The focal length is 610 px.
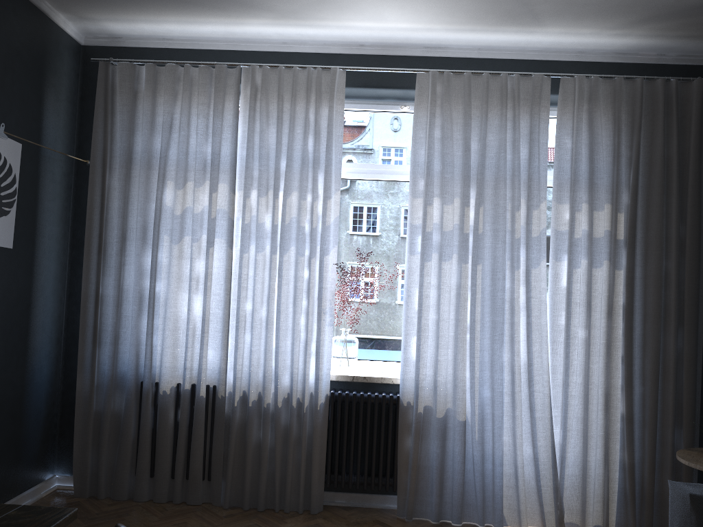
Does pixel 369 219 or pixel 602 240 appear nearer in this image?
pixel 602 240

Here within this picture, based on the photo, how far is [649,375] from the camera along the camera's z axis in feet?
12.1

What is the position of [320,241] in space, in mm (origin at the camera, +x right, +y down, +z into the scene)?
(-197, -202, 3832)

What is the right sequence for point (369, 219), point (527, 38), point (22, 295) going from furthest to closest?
point (369, 219) → point (527, 38) → point (22, 295)

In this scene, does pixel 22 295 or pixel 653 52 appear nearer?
pixel 22 295

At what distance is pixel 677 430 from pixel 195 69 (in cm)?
376

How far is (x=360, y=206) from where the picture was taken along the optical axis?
4.20m

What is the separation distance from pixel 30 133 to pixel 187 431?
6.62ft

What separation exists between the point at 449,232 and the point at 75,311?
8.21ft

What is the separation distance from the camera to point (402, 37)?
386 cm

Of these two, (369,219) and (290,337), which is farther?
(369,219)

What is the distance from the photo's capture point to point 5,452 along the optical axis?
3.45 m

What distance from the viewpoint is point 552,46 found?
3888 millimetres

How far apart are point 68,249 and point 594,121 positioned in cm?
348

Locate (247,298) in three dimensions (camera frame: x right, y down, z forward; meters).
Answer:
(-0.65, 0.16, 3.82)

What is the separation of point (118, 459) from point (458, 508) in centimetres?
212

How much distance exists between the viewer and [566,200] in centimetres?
376

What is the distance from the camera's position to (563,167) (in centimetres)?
377

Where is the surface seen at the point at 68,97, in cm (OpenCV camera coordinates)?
(-184, -115, 396)

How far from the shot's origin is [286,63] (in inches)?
159

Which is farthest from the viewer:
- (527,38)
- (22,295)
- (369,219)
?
(369,219)

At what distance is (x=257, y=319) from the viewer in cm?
378

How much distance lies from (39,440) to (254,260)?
1748mm
